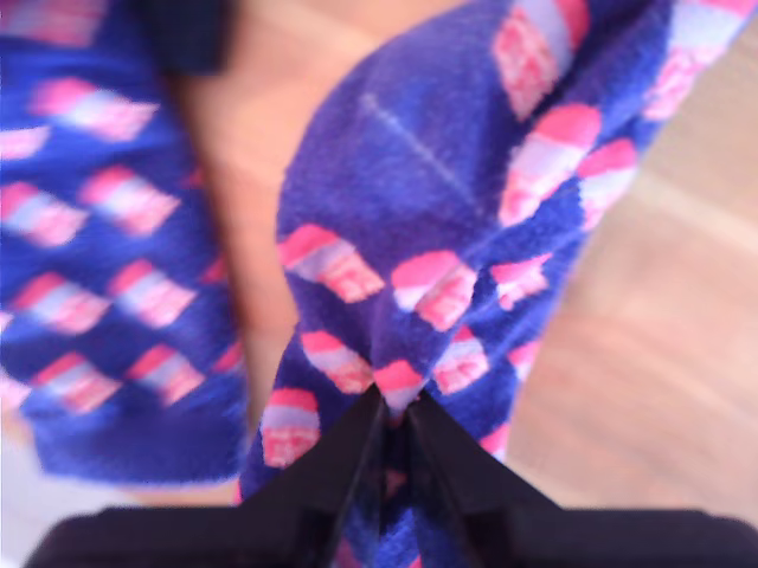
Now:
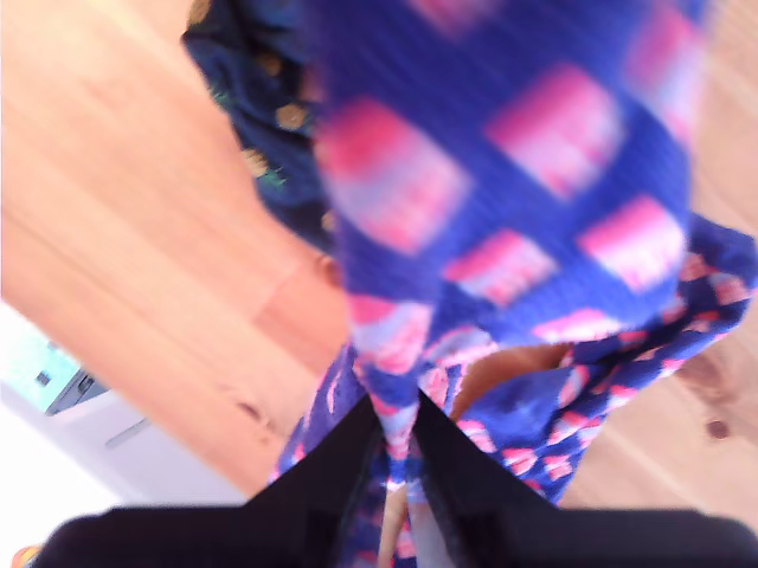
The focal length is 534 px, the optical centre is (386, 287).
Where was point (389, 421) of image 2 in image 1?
moved
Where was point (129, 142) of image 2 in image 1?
out of view
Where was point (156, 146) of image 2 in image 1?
out of view
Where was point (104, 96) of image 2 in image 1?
out of view
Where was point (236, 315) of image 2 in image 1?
out of view
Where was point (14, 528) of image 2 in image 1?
out of view
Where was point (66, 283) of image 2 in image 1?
out of view
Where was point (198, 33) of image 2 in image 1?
out of view
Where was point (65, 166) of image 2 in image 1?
out of view
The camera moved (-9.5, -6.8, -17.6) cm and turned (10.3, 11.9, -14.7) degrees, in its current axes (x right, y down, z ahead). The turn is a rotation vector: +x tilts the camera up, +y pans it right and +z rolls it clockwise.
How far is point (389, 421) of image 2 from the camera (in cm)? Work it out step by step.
In image 1: it moved, so can't triangulate
Estimated depth: about 10.9 cm
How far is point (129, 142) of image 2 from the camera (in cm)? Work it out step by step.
In image 1: out of view, so can't triangulate
Estimated depth: about 30.6 cm
